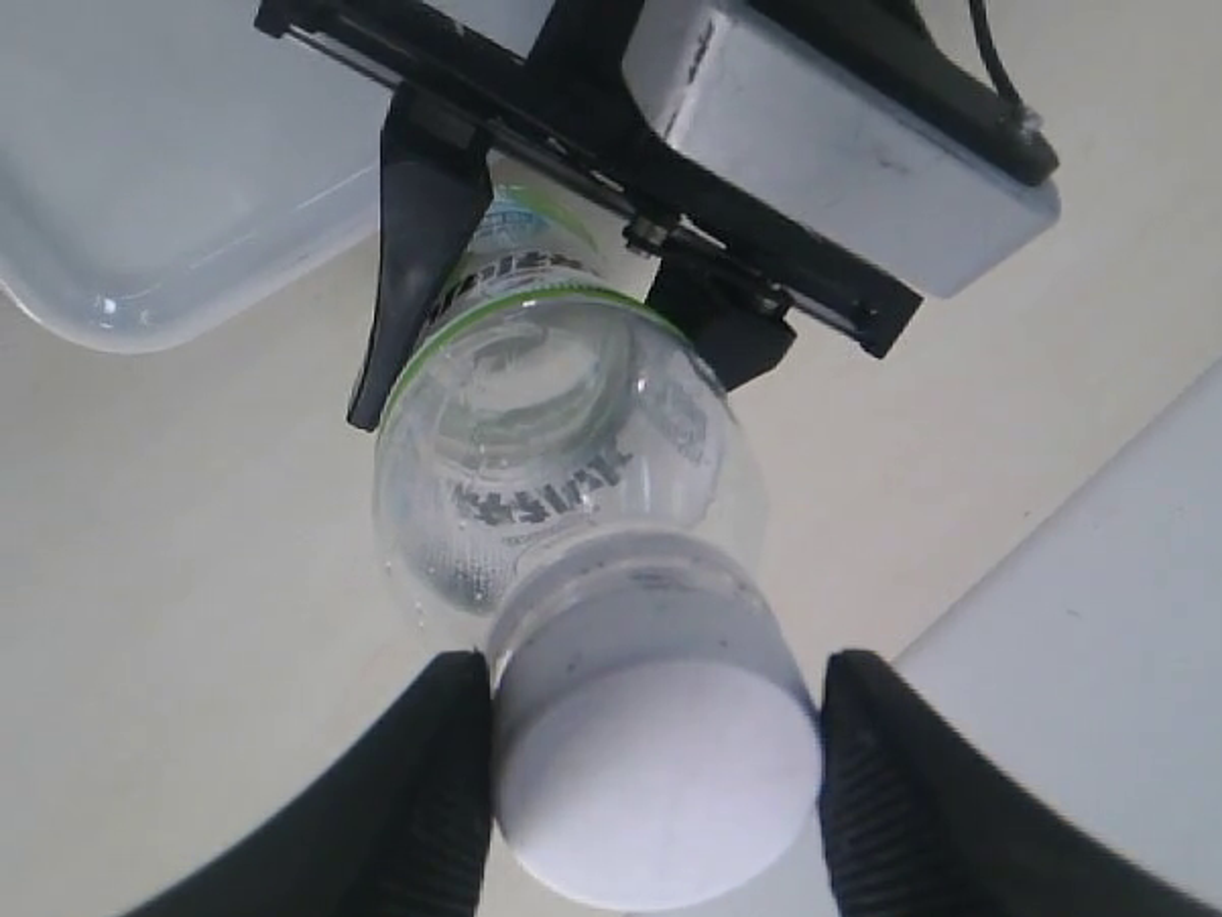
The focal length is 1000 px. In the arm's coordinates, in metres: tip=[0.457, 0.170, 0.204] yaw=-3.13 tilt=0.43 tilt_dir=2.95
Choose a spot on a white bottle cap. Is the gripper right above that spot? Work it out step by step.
White bottle cap: at (625, 669)
Where the gripper would land: (335, 253)
Gap right in the image ≈ -0.010 m, after correcting for the viewing angle (in raw pixels, the point is right of the landing spot)
Gap up in the image ≈ 0.019 m, after correcting for the viewing angle (in raw pixels, the point is below the landing spot)
Image right, in the arm's axes = (cos(yaw), sin(yaw)) = (cos(-3.13), sin(-3.13)) = (-1.000, -0.012)
Image up, in the arm's axes = (-sin(yaw), cos(yaw)) = (0.012, -1.000)
Move = gap right * image right + gap up * image up = -0.010 * (-1.000, -0.012) + 0.019 * (0.012, -1.000) = (0.010, -0.019) m
Goal = tip + move = (0.457, 0.170) + (0.010, -0.019) = (0.467, 0.151) m
Length of the move = sqrt(0.010^2 + (-0.019)^2) = 0.021 m
Lined up (within 0.02 m)? 0.021 >= 0.02, so no
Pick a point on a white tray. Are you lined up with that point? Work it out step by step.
White tray: at (188, 153)
Where the gripper would land: (335, 253)
Gap right in the image ≈ -0.037 m
Gap up in the image ≈ 0.031 m
Image right, in the arm's axes = (cos(yaw), sin(yaw)) = (cos(-3.13), sin(-3.13)) = (-1.000, -0.012)
Image up, in the arm's axes = (-sin(yaw), cos(yaw)) = (0.012, -1.000)
Move = gap right * image right + gap up * image up = -0.037 * (-1.000, -0.012) + 0.031 * (0.012, -1.000) = (0.037, -0.031) m
Goal = tip + move = (0.457, 0.170) + (0.037, -0.031) = (0.494, 0.139) m
Length of the move = sqrt(0.037^2 + (-0.031)^2) = 0.048 m
Lined up (within 0.02 m)? 0.048 >= 0.02, so no
